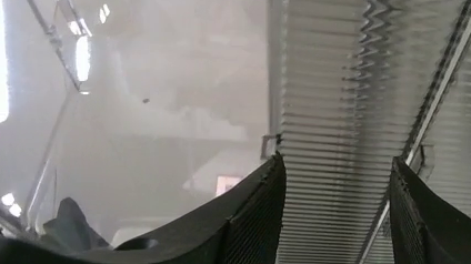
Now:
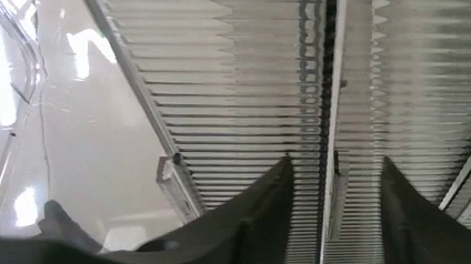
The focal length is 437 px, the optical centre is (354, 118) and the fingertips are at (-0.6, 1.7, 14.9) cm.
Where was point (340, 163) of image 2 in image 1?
[425, 158]
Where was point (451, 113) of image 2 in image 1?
out of view
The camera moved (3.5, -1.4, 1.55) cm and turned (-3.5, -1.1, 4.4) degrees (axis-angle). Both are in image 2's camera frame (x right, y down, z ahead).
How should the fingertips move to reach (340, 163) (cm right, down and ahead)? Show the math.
In image 1: (425, 158)
Lens distortion: small
With the camera's turn undone = (425, 158) rotated by (3.5, 1.1, -4.4) degrees = (435, 125)
Shift in x = 435 - 340 = 95 px
Pixels from centre = 435 - 354 = 81 px
Depth = (focal length * move right - pixels from centre * move ahead) / shift = (437 * 3.5 - 81 * 1.55) / 95 = (1529.5 - 125.55) / 95 = 1403.95 / 95 = 14.8 cm
Right of the camera = (x - centre x) * depth / focal length = (340 - 354) * 14.8 / 437 = -0.5 cm
Down from the camera = (y - centre y) * depth / focal length = (163 - 118) * 14.8 / 437 = 1.5 cm
Offset = (right, down, depth) - fingertips = (-0.5, 1.5, 14.8) - (-0.6, 1.7, 14.9) = (0.1, -0.2, -0.1) cm
Would closing now pinch that exact spot? yes
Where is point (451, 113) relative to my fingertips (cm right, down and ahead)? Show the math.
In image 1: out of view, so can't triangulate
Depth: about 13.3 cm
Right of the camera = (x - centre x) * depth / focal length = (451 - 354) * 13.3 / 437 = 3.0 cm
Down from the camera = (y - centre y) * depth / focal length = (113 - 118) * 13.3 / 437 = -0.2 cm
Offset = (right, down, depth) - fingertips = (3.0, -0.2, 13.3) - (-0.6, 1.7, 14.9) = (3.6, -1.9, -1.6) cm
Would closing now pinch that exact spot? no
